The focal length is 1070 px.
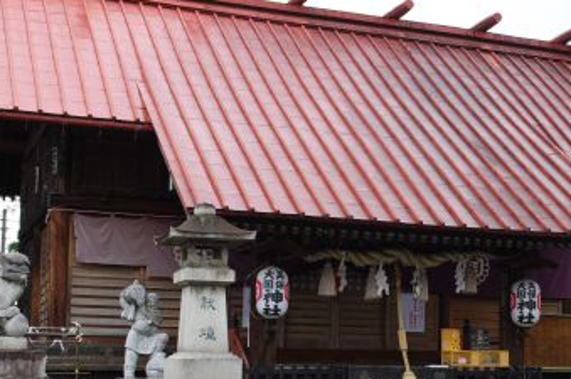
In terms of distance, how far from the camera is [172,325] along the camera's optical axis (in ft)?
56.5

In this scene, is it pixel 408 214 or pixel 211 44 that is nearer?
pixel 408 214

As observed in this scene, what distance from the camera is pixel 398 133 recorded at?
58.6 ft

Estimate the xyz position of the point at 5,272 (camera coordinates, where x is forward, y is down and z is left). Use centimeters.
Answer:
(1121, 86, 290)

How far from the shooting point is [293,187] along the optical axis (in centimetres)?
1539

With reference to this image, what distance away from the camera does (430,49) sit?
21.4 meters

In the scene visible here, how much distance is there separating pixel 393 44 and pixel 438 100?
7.21 ft

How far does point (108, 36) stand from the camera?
18555 mm

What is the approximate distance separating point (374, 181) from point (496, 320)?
5138 mm

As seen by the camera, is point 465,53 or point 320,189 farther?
point 465,53

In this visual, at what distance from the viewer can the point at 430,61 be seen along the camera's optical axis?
824 inches

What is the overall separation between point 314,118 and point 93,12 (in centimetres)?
453

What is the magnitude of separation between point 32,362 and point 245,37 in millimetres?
10042

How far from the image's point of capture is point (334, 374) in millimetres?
14936

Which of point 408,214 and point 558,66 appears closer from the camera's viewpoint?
point 408,214

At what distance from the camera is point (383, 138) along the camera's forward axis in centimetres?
1762

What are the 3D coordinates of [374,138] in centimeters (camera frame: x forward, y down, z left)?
(1756, -83, -147)

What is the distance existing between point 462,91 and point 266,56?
12.3ft

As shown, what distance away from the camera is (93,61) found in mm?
17542

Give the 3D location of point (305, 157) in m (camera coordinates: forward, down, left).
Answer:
(16.35, -0.49, -0.31)

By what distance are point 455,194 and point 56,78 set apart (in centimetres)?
640
